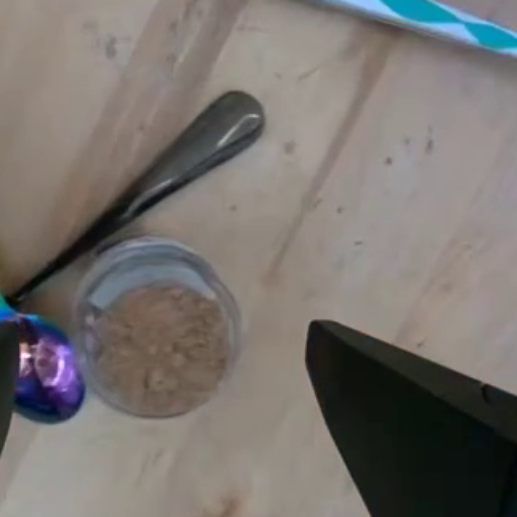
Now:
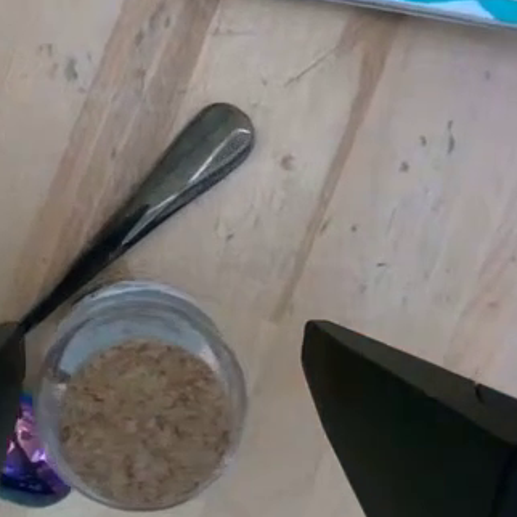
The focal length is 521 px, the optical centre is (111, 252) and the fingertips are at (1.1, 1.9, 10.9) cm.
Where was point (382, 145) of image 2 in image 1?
[372, 141]
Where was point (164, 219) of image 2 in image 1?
[180, 187]
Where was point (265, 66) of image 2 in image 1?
[280, 62]
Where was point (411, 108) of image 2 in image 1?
[400, 111]
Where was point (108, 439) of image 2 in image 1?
[133, 357]
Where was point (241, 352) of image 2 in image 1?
[240, 301]
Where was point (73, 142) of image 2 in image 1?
[106, 112]
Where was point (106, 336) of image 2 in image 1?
[133, 278]
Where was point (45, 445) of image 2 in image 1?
[65, 368]
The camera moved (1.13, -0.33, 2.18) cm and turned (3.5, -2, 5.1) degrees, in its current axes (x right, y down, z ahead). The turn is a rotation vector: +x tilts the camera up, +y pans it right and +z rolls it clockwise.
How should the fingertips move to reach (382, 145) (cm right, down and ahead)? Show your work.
In image 1: (372, 141)
Lens distortion: small
Corrected for the turn = (372, 141) rotated by (-3.5, 2, -5.1) degrees = (382, 149)
Parallax in y = 149 − 145 = 4 px, too small to triangulate
Depth by eye ≈ 13.9 cm
Right of the camera = (x − centre x) × depth / focal length = (382 − 111) × 13.9 / 521 = 7.2 cm
Down from the camera = (y − centre y) × depth / focal length = (145 − 252) × 13.9 / 521 = -2.9 cm
From the fingertips = (right, down, depth) − fingertips = (7.2, -2.9, 13.9) − (1.1, 1.9, 10.9) = (6.1, -4.8, 3.0) cm
Between the fingers? no
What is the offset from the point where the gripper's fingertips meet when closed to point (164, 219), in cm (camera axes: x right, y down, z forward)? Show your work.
In image 1: (180, 187)
Lens distortion: small
Corrected for the turn = (180, 187) rotated by (-3.5, 2, -5.1) degrees = (193, 212)
Parallax in x = 193 − 164 = 29 px
Pixels from centre = 193 − 111 = 82 px
Depth = (focal length × move right − pixels from centre × move ahead) / parallax = (521 × 1.13 − 82 × 2.18) / 29 = (588.73 − 178.76) / 29 = 409.97 / 29 = 14.1 cm
Right of the camera = (x − centre x) × depth / focal length = (164 − 111) × 14.1 / 521 = 1.4 cm
Down from the camera = (y − centre y) × depth / focal length = (219 − 252) × 14.1 / 521 = -0.9 cm
From the fingertips = (right, down, depth) − fingertips = (1.4, -0.9, 14.1) − (1.1, 1.9, 10.9) = (0.3, -2.8, 3.2) cm
Between the fingers? no
